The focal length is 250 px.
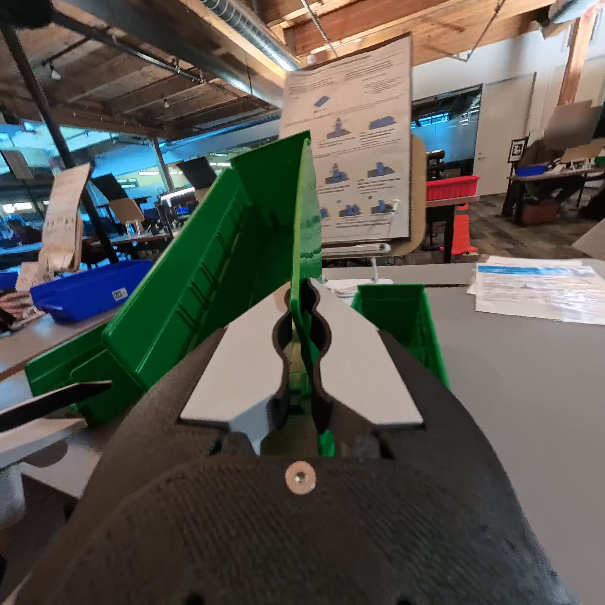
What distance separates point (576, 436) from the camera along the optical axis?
0.259m

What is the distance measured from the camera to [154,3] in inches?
95.51

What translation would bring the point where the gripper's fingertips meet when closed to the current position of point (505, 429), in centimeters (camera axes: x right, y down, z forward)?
(22.2, 15.4, 12.5)

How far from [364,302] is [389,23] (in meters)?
5.923

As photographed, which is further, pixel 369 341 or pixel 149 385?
pixel 149 385

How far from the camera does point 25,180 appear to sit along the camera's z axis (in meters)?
4.463

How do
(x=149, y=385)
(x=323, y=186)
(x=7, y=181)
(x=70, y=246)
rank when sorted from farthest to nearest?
(x=7, y=181) > (x=70, y=246) > (x=323, y=186) > (x=149, y=385)

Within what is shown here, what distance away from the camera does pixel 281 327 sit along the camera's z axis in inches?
3.89

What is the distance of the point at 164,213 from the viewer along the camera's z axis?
2203 millimetres

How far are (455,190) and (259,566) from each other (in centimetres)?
198.3

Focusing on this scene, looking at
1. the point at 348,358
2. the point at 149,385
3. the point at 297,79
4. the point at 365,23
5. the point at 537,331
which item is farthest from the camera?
the point at 365,23

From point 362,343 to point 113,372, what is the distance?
420 mm

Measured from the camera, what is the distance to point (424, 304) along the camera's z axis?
363mm

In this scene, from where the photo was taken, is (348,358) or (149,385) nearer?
(348,358)

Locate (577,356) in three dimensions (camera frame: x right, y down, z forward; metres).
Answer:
(0.383, 0.076, 0.354)

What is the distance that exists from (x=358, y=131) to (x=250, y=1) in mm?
4689

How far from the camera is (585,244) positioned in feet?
6.549

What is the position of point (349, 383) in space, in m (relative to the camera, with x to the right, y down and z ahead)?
(0.014, 0.024, 0.074)

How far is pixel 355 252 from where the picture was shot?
51.7 cm

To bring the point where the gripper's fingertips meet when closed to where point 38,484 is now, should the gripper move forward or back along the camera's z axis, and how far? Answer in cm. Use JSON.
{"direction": "forward", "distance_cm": 15.2}

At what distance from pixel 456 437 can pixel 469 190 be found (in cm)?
196.1

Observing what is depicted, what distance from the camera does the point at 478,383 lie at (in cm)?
33.9

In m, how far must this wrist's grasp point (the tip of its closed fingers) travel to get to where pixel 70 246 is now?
1.297

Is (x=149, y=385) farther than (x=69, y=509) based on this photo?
No

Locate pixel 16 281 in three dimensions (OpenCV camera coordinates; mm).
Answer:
(-1271, -93, 1128)

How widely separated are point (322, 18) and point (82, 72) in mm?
4397

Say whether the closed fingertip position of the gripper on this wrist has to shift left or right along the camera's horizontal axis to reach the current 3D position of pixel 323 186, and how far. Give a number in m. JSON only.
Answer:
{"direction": "right", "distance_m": 0.045}
